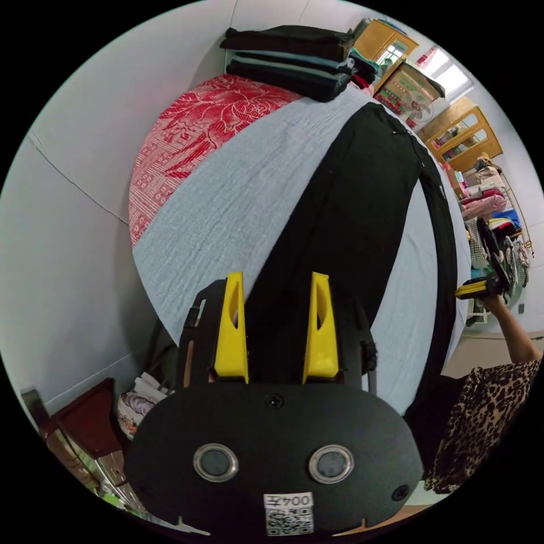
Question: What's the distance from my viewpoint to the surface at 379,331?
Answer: Roughly 21.1 centimeters from the viewpoint.

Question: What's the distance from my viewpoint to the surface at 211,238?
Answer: Roughly 17.4 centimeters from the viewpoint.

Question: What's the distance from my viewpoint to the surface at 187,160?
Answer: Roughly 17.7 centimeters from the viewpoint.

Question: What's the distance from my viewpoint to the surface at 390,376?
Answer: Roughly 21.1 centimeters from the viewpoint.

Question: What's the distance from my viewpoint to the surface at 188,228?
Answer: Roughly 16.9 centimeters from the viewpoint.

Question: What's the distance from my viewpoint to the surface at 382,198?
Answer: Roughly 24.1 centimeters from the viewpoint.

